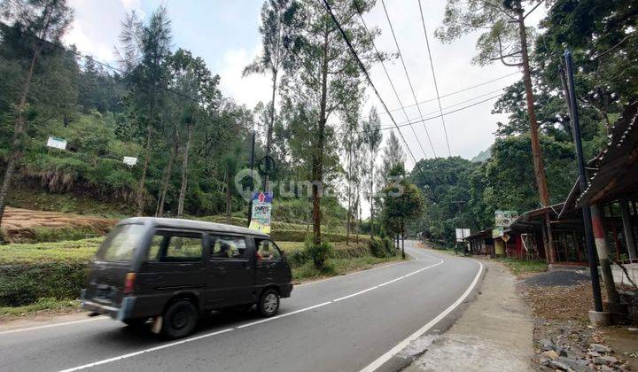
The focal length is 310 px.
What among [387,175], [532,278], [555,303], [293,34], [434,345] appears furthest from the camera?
[387,175]

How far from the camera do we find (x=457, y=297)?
412 inches

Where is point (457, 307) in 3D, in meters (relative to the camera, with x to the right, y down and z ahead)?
(3.91, 3.44, 8.73)

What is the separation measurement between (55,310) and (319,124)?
1361 cm

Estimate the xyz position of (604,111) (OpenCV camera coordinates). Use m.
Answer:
(18.52, -4.85, 20.06)

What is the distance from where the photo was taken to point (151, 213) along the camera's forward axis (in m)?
27.7

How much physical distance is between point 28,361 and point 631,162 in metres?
10.4

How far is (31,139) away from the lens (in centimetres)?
1948

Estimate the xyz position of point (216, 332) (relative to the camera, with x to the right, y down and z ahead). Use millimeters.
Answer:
(-1879, 2693, 5684)

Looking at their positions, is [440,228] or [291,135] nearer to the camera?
[291,135]

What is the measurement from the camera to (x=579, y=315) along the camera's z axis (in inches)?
300

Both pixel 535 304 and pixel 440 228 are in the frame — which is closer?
pixel 535 304

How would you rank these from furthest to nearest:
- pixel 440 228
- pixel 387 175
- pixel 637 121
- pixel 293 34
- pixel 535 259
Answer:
1. pixel 440 228
2. pixel 387 175
3. pixel 535 259
4. pixel 293 34
5. pixel 637 121

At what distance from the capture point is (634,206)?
10.6 metres

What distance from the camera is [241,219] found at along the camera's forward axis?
102 ft

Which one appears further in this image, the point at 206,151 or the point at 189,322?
the point at 206,151

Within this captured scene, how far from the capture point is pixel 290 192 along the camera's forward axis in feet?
131

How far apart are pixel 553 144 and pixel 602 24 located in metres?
16.7

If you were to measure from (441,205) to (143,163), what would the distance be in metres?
53.8

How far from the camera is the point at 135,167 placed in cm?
2847

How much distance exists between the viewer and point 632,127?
4.46 meters

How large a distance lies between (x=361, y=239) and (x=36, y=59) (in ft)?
104

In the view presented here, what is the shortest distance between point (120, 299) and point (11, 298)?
15.4 feet
